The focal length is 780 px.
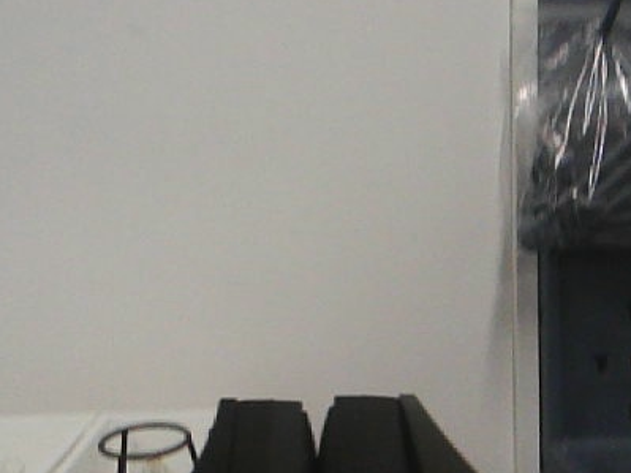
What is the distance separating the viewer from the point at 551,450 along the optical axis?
0.828 metres

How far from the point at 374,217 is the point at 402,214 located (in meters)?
0.031

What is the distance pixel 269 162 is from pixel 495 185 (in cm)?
24.1

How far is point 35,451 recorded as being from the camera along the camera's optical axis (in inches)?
31.95

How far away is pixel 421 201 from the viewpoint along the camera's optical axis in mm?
841

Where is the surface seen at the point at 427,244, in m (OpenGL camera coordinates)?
(0.121, -0.009, -0.846)

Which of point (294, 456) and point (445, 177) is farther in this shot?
point (445, 177)

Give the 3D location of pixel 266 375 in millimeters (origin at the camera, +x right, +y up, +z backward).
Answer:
(-54, -155, -869)

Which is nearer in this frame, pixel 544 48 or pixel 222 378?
pixel 544 48

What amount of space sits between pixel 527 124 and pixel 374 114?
0.157m

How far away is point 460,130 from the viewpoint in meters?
0.832

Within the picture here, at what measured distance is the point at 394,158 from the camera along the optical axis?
0.837 metres

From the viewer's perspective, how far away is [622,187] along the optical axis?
742 millimetres

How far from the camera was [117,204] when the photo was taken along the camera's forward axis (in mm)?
853

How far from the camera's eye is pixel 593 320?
2.692 feet

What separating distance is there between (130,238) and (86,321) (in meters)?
0.106

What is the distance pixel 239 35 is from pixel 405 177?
230 mm

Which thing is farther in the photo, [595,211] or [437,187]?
[437,187]

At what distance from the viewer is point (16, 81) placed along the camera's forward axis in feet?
2.762

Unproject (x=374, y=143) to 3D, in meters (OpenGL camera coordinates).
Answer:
(0.062, 0.098, -0.836)

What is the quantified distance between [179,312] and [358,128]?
0.913 ft

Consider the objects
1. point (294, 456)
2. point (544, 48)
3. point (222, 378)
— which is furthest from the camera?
point (222, 378)

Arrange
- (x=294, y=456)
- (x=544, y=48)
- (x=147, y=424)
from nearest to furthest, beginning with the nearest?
(x=294, y=456) < (x=147, y=424) < (x=544, y=48)
